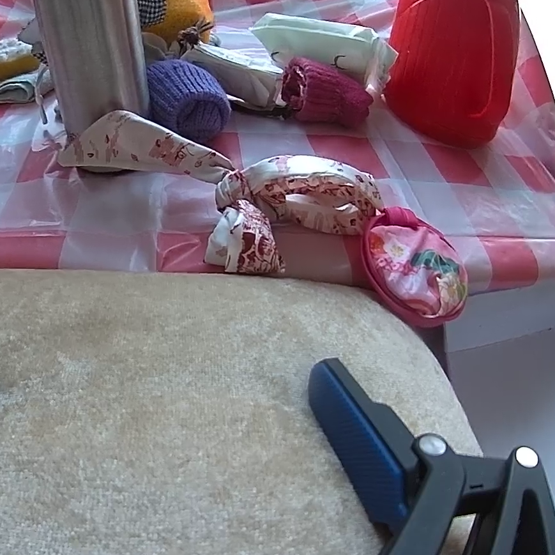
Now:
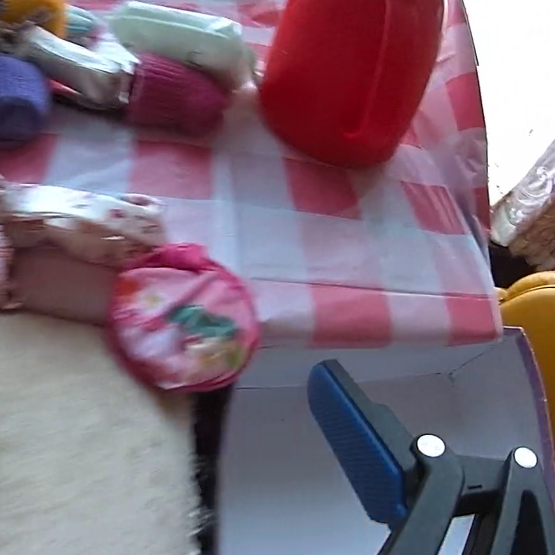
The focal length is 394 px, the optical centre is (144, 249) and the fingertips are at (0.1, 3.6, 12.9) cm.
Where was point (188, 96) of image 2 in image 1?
[346, 93]
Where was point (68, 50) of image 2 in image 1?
[231, 55]
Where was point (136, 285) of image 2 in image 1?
[381, 239]
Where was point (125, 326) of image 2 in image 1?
[387, 272]
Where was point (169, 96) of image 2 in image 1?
[331, 93]
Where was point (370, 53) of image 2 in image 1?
[481, 48]
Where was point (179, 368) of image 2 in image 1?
[435, 299]
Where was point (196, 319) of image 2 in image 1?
[434, 259]
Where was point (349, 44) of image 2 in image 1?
[462, 41]
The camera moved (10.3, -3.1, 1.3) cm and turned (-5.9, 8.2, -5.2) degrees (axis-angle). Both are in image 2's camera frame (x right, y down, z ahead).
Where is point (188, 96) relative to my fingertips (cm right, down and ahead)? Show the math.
Same point in image 1: (346, 93)
Lens distortion: too large to triangulate
Estimated depth ~ 25.8 cm
Right of the camera ~ 3.1 cm
Down from the camera ~ -10.6 cm
Offset = (right, down, depth) - fingertips = (3.1, -10.6, 25.8) - (0.1, 3.6, 12.9) = (3.0, -14.2, 12.9) cm
Between the fingers? no
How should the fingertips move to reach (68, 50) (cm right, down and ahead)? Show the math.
Same point in image 1: (231, 55)
Lens distortion: too large to triangulate
Estimated depth ~ 26.5 cm
Right of the camera ~ -5.7 cm
Down from the camera ~ -15.0 cm
Offset = (right, down, depth) - fingertips = (-5.7, -15.0, 26.5) - (0.1, 3.6, 12.9) = (-5.8, -18.6, 13.6) cm
Between the fingers? no
